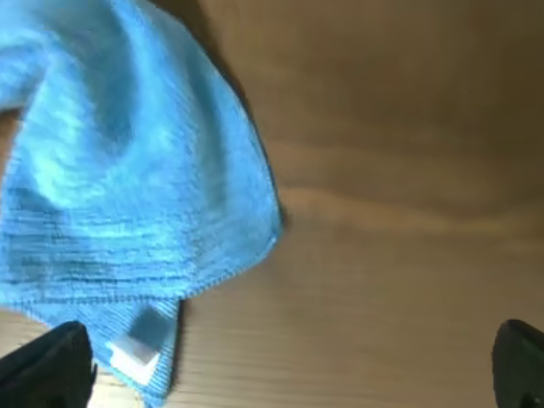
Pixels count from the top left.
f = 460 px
Between pixel [129, 34] and the cloth at [108, 166], the distance is 6.3 cm.
As the crow flies, pixel [401, 104] to pixel [93, 239] is 17.7 cm.
Relative to the camera, pixel [42, 68] sits at a depth of 20.4 cm.
The distance from the camera to the cloth at [108, 166] is 21.7 cm.
From the viewpoint, pixel [401, 104] is farther than pixel [506, 382] by approximately 16.4 cm.
By my estimate, pixel [93, 239] is 22.2 cm from the camera.
Pixel [355, 261] has a depth from the camera of 24.6 cm.
The estimated distance from pixel [491, 345] to pixel [506, 382] is 17.8 cm.
